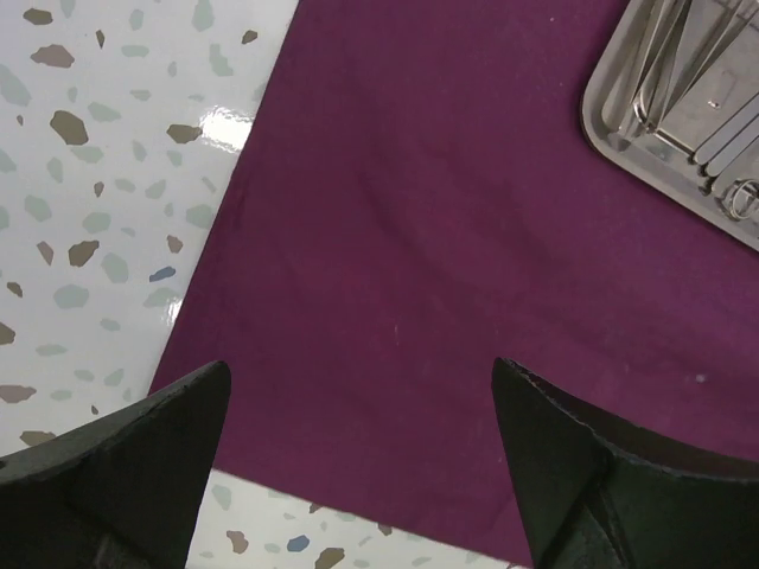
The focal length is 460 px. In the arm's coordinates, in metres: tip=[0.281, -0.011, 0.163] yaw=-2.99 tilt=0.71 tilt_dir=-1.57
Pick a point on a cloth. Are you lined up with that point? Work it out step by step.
Cloth: at (422, 222)
Spot straight below the gripper: (340, 292)
Gap right in the picture ≈ 0.052 m
Gap up in the picture ≈ 0.046 m
Picture right, in the arm's axes = (cos(yaw), sin(yaw)) = (cos(-2.99), sin(-2.99)) = (-0.989, -0.151)
Picture up, in the arm's axes = (-sin(yaw), cos(yaw)) = (0.151, -0.989)
Move = gap right × picture right + gap up × picture up = 0.052 × (-0.989, -0.151) + 0.046 × (0.151, -0.989) = (-0.044, -0.053) m
New position = tip + move = (0.281, -0.011) + (-0.044, -0.053) = (0.237, -0.064) m
Distance to move = √((-0.044)² + (-0.053)²) = 0.069 m
Lined up (within 0.02 m)? 0.069 ≥ 0.02, so no
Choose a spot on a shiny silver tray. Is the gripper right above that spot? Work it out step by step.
Shiny silver tray: at (670, 101)
Spot straight below the gripper: (340, 292)
Gap right in the picture ≈ 0.220 m
Gap up in the picture ≈ 0.127 m
Picture right, in the arm's axes = (cos(yaw), sin(yaw)) = (cos(-2.99), sin(-2.99)) = (-0.989, -0.151)
Picture up, in the arm's axes = (-sin(yaw), cos(yaw)) = (0.151, -0.989)
Move = gap right × picture right + gap up × picture up = 0.220 × (-0.989, -0.151) + 0.127 × (0.151, -0.989) = (-0.198, -0.159) m
New position = tip + move = (0.281, -0.011) + (-0.198, -0.159) = (0.083, -0.170) m
Distance to move = √((-0.198)² + (-0.159)²) = 0.254 m
Lined up (within 0.02 m)? 0.254 ≥ 0.02, so no
